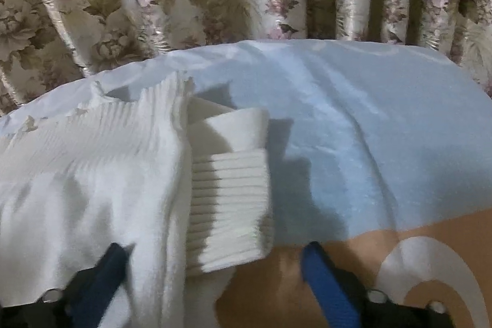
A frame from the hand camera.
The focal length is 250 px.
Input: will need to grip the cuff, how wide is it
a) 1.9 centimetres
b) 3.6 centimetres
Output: b
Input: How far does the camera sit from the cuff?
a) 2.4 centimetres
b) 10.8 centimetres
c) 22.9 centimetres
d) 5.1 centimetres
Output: b
